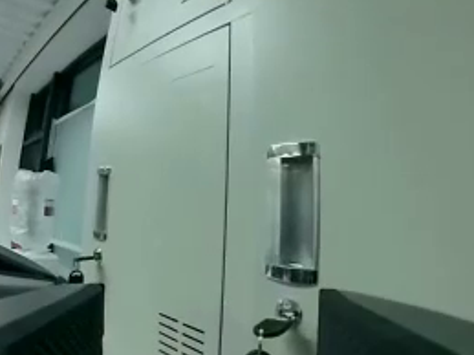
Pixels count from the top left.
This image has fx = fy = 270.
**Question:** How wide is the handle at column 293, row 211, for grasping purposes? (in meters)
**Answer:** I'd say 0.040 meters.

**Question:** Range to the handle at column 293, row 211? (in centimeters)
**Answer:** That's 20.6 centimeters.

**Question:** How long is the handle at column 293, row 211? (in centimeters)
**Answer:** I make the handle at column 293, row 211 about 10.9 centimeters.

